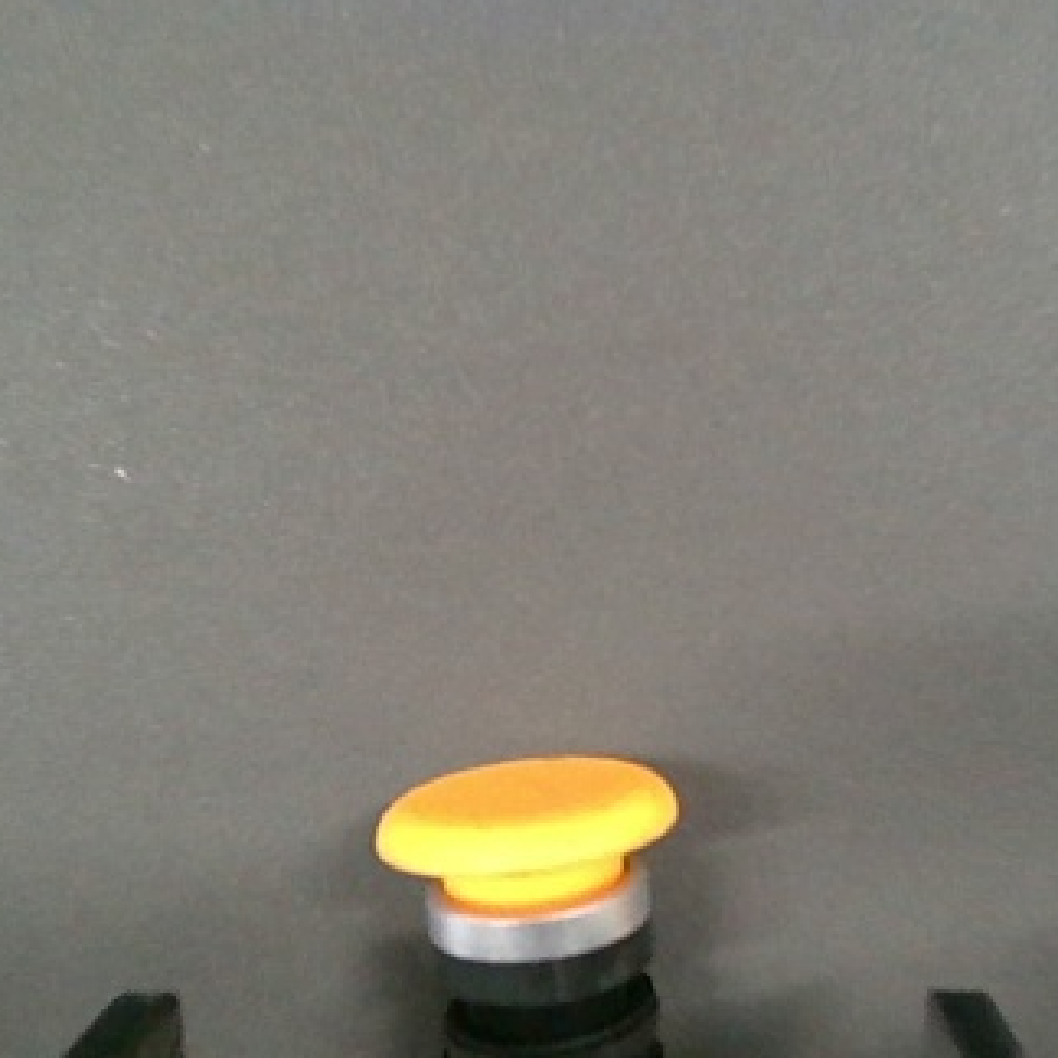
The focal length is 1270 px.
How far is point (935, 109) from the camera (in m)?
0.18
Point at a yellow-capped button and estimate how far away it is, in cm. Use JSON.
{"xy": [533, 834], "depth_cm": 15.6}
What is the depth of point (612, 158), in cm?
18.0
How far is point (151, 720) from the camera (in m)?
0.18
